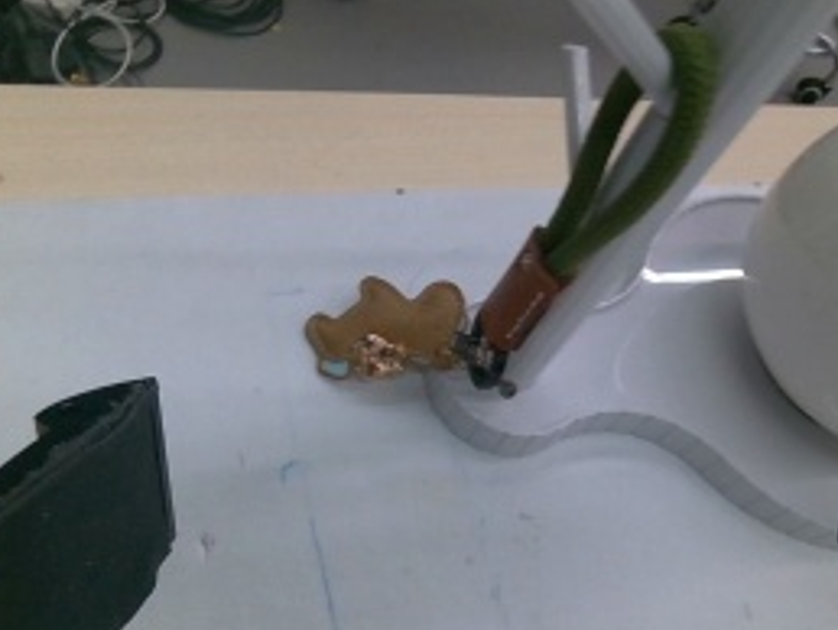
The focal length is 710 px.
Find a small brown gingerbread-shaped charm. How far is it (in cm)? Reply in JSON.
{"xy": [391, 336], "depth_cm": 25.0}
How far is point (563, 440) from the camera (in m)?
0.264
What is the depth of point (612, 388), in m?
0.264
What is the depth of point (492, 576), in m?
0.232
